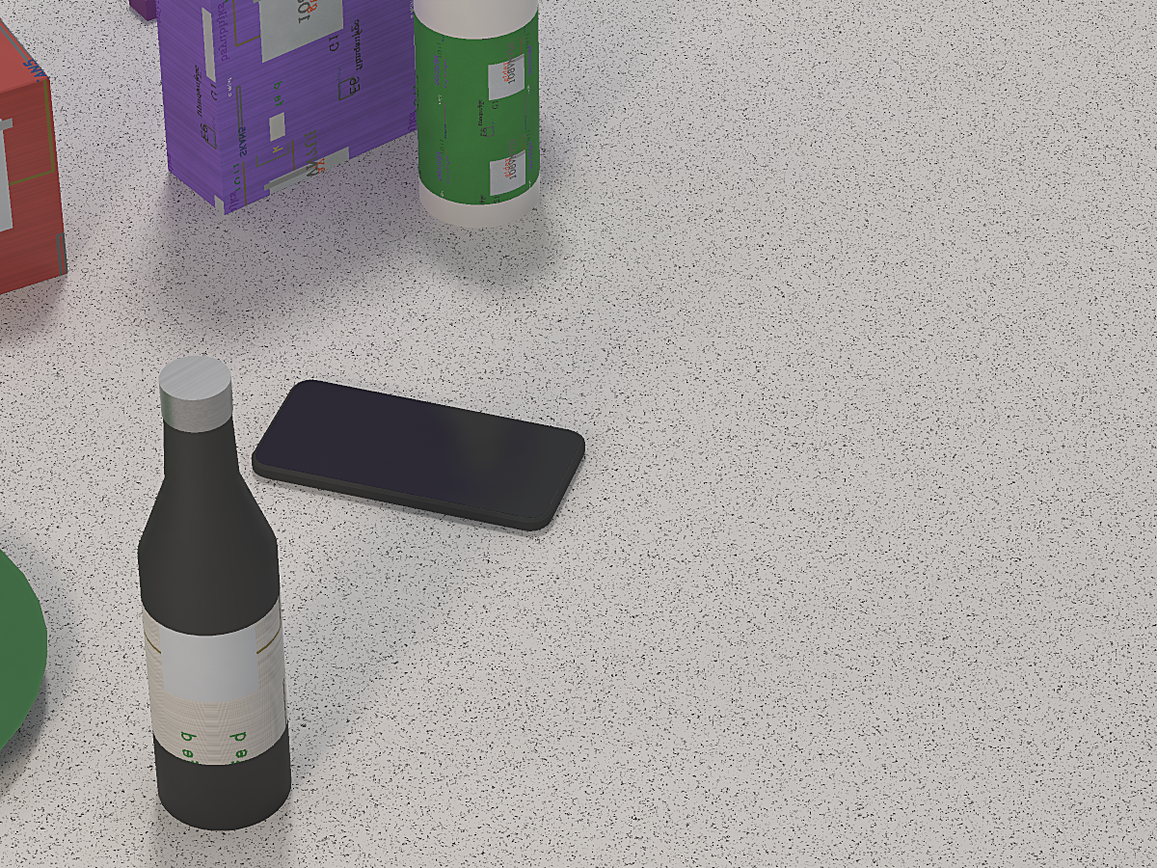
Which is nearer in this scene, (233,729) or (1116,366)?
(233,729)

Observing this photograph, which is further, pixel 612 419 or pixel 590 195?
pixel 590 195

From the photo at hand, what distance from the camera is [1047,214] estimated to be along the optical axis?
2265mm

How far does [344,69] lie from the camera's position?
226.8cm

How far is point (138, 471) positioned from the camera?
6.890 ft

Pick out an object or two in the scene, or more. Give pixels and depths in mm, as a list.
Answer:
- phone (419,454): 2096 mm

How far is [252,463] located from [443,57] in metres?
0.246

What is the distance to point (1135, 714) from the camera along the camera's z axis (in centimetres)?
196.2

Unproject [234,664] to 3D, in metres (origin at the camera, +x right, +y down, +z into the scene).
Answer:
(-0.147, 0.099, 1.845)

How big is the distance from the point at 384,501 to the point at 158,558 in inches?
10.74

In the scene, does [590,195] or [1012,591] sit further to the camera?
[590,195]

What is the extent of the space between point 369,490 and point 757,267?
0.271m

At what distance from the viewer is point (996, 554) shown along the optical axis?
80.71 inches

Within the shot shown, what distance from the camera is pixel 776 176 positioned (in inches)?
90.28

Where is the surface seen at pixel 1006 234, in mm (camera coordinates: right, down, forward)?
(224, -104, 2251)

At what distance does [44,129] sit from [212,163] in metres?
0.116

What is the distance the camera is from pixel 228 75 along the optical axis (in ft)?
7.268

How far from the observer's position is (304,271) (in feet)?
7.307
